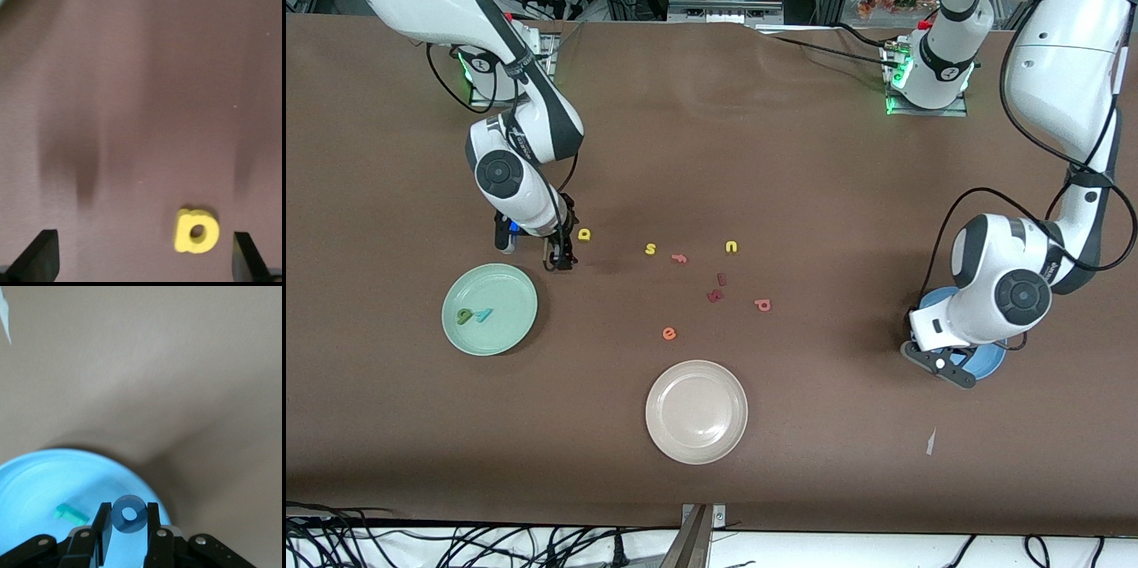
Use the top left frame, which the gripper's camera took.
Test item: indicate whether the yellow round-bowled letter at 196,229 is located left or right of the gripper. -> right
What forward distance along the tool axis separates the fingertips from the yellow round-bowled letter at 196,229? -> 2.4 centimeters
